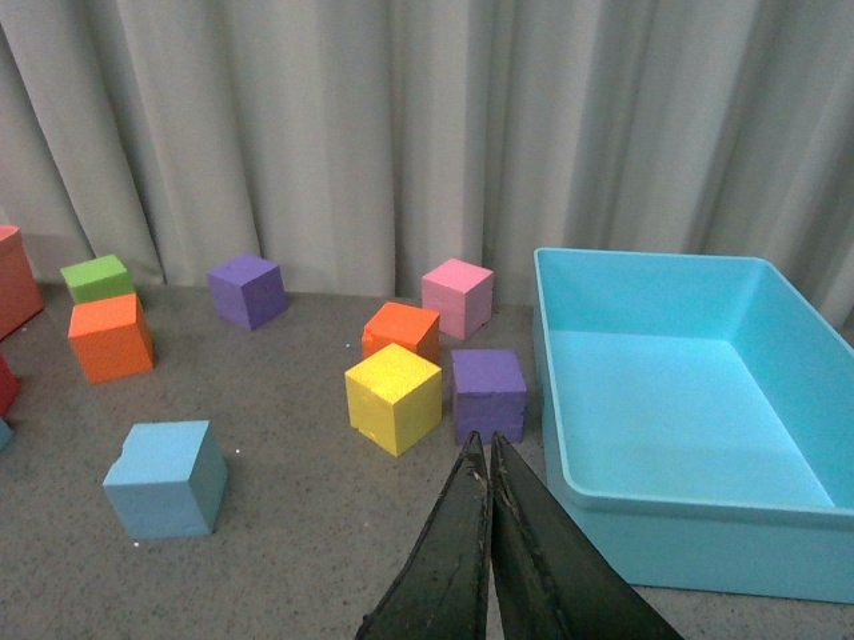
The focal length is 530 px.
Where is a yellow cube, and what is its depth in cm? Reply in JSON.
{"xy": [395, 386], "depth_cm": 43.4}
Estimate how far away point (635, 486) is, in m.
0.424
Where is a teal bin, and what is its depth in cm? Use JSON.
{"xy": [698, 383], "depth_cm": 53.2}
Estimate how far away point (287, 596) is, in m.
0.349
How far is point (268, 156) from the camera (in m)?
0.614
